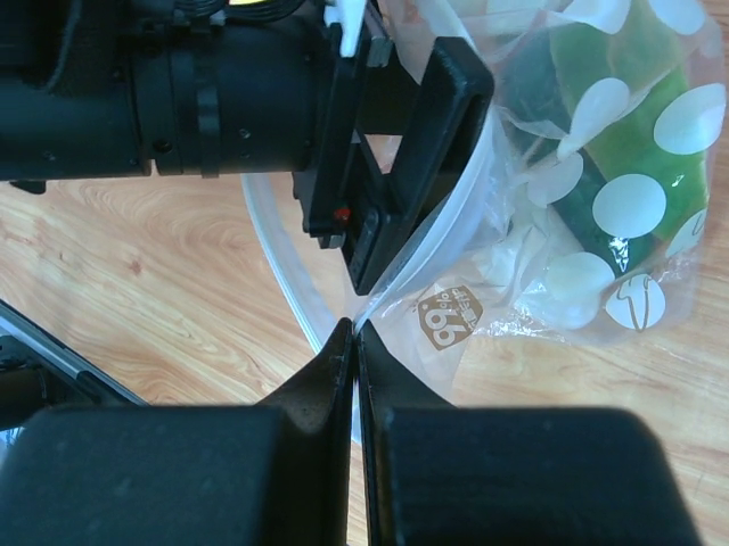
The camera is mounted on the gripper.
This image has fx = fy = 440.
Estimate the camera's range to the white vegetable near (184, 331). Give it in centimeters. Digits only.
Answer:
not visible
The zip-top bag near (547, 284) — depth (centimeters)? Digits only.
Answer:
24.3
